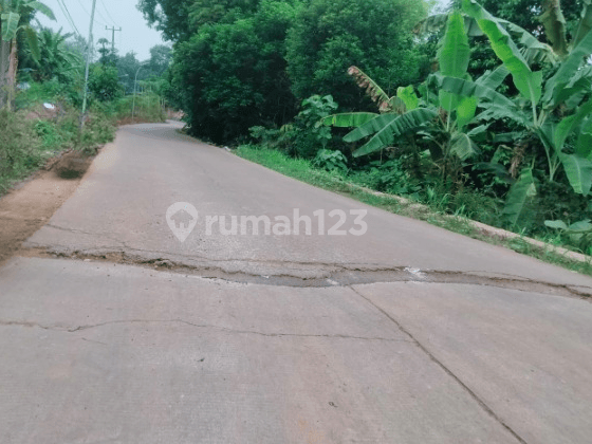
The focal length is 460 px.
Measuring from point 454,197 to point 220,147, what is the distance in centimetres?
1535

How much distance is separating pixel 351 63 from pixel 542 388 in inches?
524

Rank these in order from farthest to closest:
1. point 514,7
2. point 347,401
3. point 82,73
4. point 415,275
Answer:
1. point 82,73
2. point 514,7
3. point 415,275
4. point 347,401

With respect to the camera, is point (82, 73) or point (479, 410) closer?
point (479, 410)

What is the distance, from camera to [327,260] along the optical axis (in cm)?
476

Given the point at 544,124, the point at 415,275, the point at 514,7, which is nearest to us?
the point at 415,275

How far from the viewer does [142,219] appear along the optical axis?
5.39 meters

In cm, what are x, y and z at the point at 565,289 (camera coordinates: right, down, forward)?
(271, 68, 482)

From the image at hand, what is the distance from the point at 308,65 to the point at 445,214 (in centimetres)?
937

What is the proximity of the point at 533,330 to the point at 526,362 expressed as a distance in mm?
639

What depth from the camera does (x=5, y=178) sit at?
6.54m

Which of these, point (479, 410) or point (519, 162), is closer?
point (479, 410)

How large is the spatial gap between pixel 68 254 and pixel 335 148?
484 inches

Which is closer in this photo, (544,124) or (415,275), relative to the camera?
(415,275)

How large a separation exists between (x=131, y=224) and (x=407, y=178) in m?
7.71

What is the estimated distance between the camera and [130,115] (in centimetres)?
4449

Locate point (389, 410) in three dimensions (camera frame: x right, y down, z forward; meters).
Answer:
(0.45, 0.91, 2.25)

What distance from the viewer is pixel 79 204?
5.74m

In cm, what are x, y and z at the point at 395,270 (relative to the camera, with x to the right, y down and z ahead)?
(100, 48, 469)

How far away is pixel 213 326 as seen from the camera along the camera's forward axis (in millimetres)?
2973

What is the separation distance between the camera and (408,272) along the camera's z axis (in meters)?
4.68

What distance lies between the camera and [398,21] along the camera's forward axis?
14773 millimetres

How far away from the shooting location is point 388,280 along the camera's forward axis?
438cm
